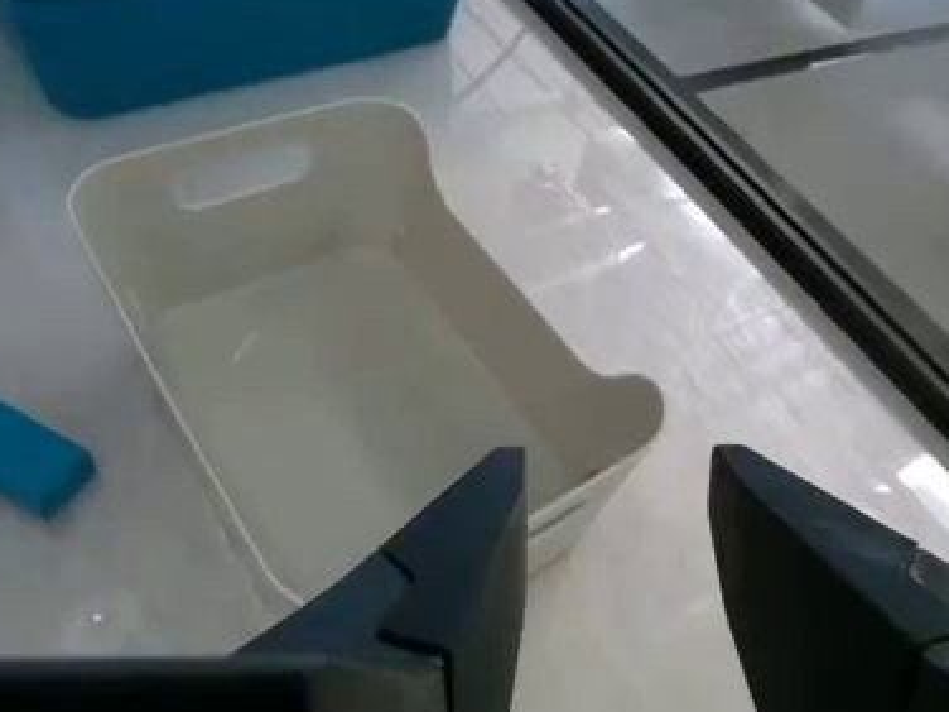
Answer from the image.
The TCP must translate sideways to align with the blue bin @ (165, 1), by 7.7 inches to the left.
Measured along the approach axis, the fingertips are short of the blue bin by 12.5 inches.
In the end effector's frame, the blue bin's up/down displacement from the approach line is 2.9 inches up.
